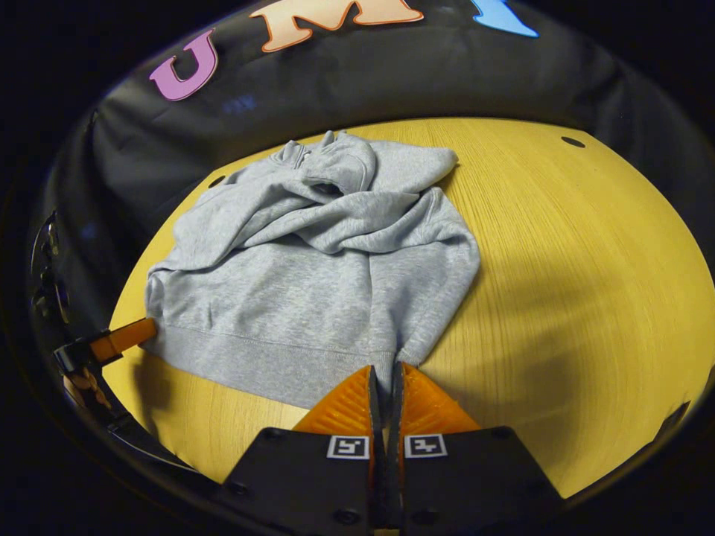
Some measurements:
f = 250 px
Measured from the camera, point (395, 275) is 0.18m away.
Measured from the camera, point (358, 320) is 0.17m away.
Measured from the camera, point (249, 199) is 0.25m away.
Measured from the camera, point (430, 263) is 0.18m away.
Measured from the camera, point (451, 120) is 0.42m away.
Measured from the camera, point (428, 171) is 0.23m away.
